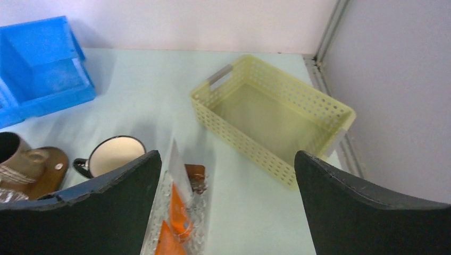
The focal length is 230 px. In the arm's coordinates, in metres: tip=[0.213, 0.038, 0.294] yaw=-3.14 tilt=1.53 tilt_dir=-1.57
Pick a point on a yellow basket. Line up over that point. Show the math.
Yellow basket: pixel (271, 116)
Going straight down, the gripper lands at: (224, 243)
Error right in the picture: about 0.109 m
Error up in the picture: about 0.278 m
Picture right, in the arm's axes = (cos(yaw), sin(yaw)) = (cos(-3.14), sin(-3.14)) = (-1.000, -0.002)
Picture up, in the arm's axes = (-sin(yaw), cos(yaw)) = (0.002, -1.000)
Move = error right * picture right + error up * picture up = 0.109 * (-1.000, -0.002) + 0.278 * (0.002, -1.000) = (-0.108, -0.278) m
Goal = tip + move = (0.213, 0.038) + (-0.108, -0.278) = (0.105, -0.240) m
Distance to move = sqrt((-0.108)^2 + (-0.278)^2) = 0.298 m
Lined up before the move (within 0.02 m)? 0.298 >= 0.02, so no
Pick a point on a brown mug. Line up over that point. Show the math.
Brown mug: pixel (22, 160)
Going straight down, the gripper lands at: (224, 243)
Error right in the picture: about -0.318 m
Error up in the picture: about 0.097 m
Picture right, in the arm's axes = (cos(yaw), sin(yaw)) = (cos(-3.14), sin(-3.14)) = (-1.000, -0.002)
Picture up, in the arm's axes = (-sin(yaw), cos(yaw)) = (0.002, -1.000)
Move = error right * picture right + error up * picture up = -0.318 * (-1.000, -0.002) + 0.097 * (0.002, -1.000) = (0.318, -0.096) m
Goal = tip + move = (0.213, 0.038) + (0.318, -0.096) = (0.531, -0.058) m
Distance to move = sqrt(0.318^2 + (-0.096)^2) = 0.332 m
Lined up before the move (within 0.02 m)? 0.332 >= 0.02, so no
